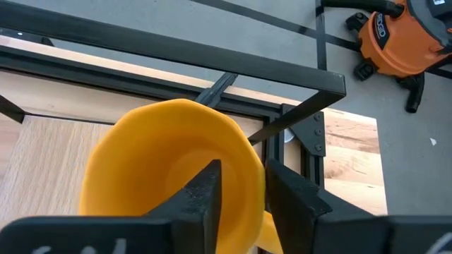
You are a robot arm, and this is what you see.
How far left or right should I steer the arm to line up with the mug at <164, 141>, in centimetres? 4.3 to the left
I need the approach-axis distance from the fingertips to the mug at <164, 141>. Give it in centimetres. 1.5
